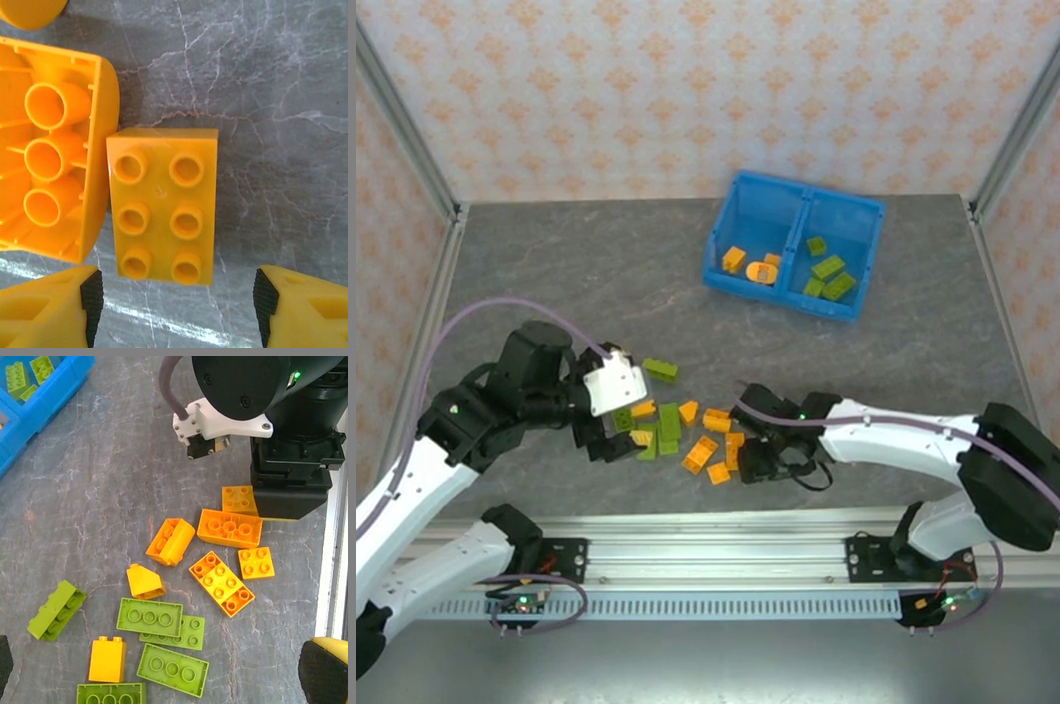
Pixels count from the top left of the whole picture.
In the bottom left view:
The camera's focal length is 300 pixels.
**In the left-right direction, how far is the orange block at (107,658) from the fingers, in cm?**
Roughly 4.7 centimetres to the left.

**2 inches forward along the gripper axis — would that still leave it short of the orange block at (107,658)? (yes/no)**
yes

